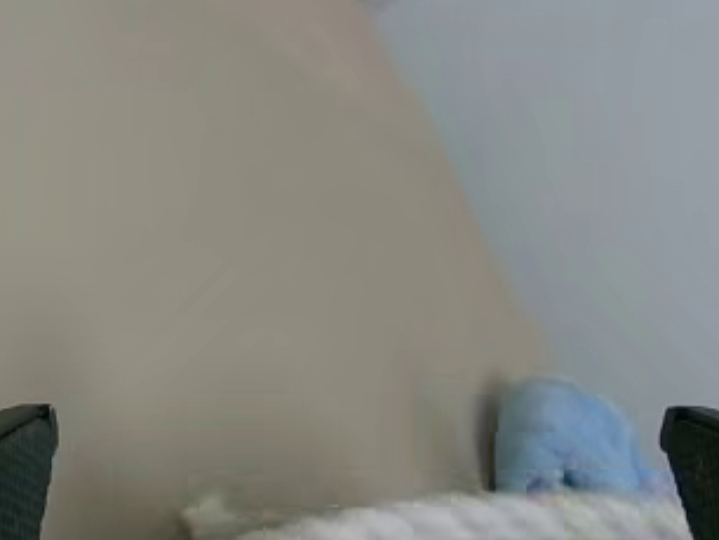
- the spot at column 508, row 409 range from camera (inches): 17.3
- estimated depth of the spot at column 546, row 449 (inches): 16.1
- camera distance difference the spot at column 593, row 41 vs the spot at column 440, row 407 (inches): 17.1
